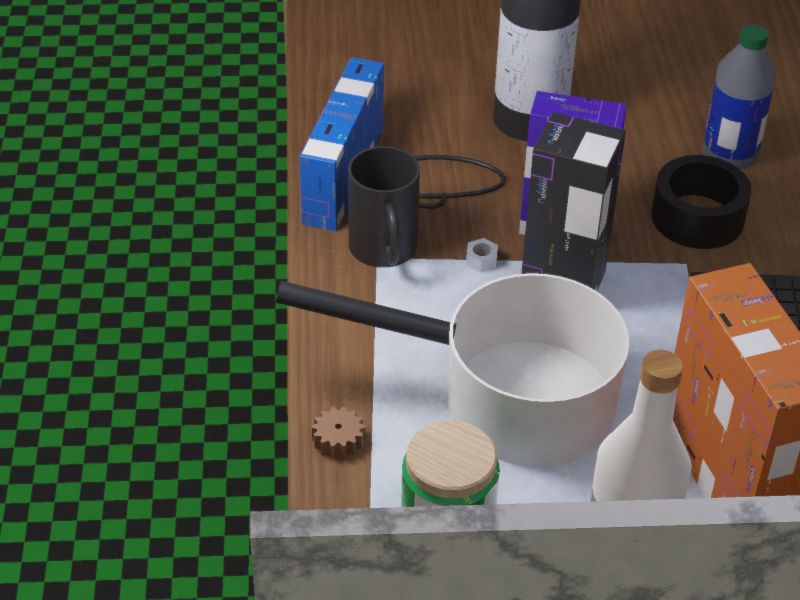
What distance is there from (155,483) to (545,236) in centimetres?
121.0

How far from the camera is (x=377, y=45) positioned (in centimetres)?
203.5

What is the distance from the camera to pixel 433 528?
97.7 cm

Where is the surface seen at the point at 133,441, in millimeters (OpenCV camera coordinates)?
(-447, 237, 2733)

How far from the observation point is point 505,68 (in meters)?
1.853

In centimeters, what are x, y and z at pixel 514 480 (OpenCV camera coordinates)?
(10.8, 17.0, 153.7)

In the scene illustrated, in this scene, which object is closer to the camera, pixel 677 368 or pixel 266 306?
pixel 677 368

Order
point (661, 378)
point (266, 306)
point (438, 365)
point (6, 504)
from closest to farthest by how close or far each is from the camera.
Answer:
point (661, 378)
point (438, 365)
point (6, 504)
point (266, 306)

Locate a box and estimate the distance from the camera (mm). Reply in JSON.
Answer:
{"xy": [572, 199], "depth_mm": 1608}

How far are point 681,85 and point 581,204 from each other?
0.445 meters

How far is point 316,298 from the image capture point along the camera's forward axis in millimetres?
1541

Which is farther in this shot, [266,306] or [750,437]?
[266,306]

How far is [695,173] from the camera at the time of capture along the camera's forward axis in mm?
1816

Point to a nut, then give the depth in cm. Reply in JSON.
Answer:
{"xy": [481, 249], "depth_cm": 175.6}

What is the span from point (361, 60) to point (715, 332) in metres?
0.608

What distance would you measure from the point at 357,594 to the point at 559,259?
71.6 cm

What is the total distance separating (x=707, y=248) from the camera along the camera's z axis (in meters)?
1.774

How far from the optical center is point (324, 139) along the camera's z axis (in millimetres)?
1744

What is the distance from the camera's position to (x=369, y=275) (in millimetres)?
1736
